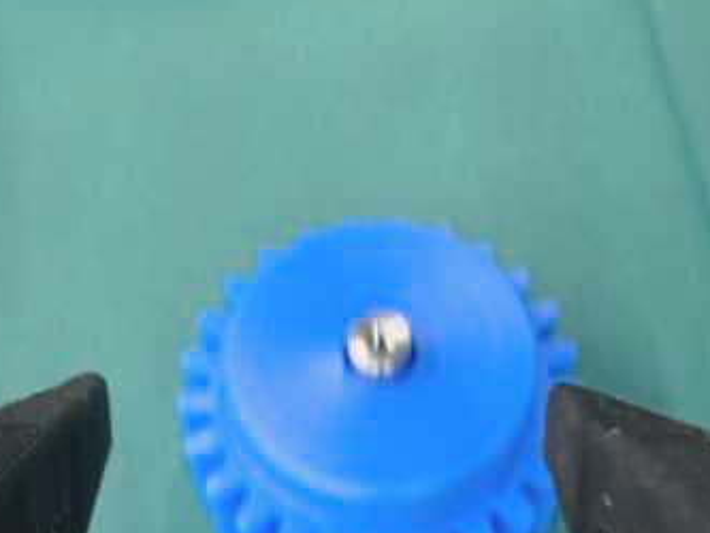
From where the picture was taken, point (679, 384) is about 30.2 cm away.
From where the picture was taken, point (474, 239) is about 32.2 cm away.
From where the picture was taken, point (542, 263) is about 31.8 cm away.
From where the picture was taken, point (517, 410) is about 25.2 cm away.
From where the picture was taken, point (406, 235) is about 27.2 cm away.
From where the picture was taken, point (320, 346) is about 25.8 cm away.
